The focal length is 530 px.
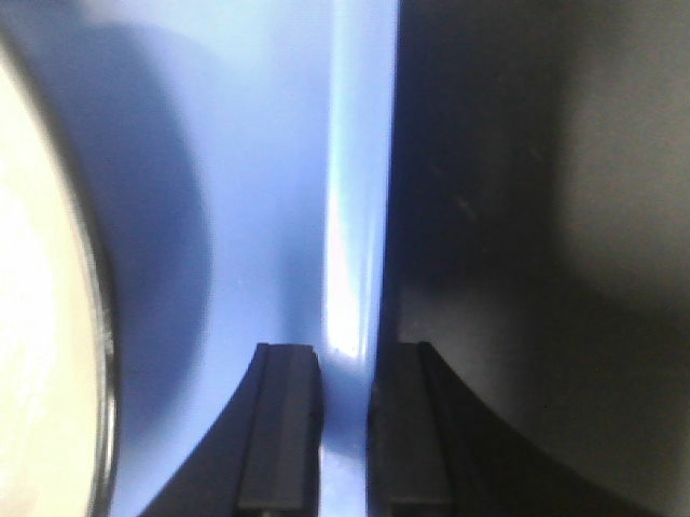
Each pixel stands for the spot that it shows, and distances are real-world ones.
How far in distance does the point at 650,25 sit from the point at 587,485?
0.093m

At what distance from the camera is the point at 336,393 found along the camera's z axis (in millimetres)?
99

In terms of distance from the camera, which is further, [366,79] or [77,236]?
[77,236]

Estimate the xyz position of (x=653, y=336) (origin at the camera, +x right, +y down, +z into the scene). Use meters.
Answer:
(0.074, 0.023, 0.129)

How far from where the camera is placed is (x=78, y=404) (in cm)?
12.1

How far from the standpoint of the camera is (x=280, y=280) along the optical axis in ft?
0.452

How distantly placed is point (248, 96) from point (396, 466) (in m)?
0.095

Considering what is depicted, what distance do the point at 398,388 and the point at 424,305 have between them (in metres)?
0.051

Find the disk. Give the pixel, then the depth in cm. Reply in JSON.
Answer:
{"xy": [43, 322], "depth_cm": 13.1}

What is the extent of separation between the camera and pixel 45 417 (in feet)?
0.417

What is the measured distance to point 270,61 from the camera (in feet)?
0.427

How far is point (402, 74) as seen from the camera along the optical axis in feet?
0.429

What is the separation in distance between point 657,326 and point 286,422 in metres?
0.096

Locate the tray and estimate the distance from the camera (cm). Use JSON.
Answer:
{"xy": [270, 163], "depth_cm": 13.5}

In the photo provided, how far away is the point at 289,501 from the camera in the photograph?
0.225ft

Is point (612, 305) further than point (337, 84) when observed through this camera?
Yes

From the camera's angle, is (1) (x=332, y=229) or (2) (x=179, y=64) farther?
(2) (x=179, y=64)

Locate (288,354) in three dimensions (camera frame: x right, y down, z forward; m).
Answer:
(-0.010, 0.021, 0.098)

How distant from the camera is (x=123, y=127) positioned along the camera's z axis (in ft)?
0.458
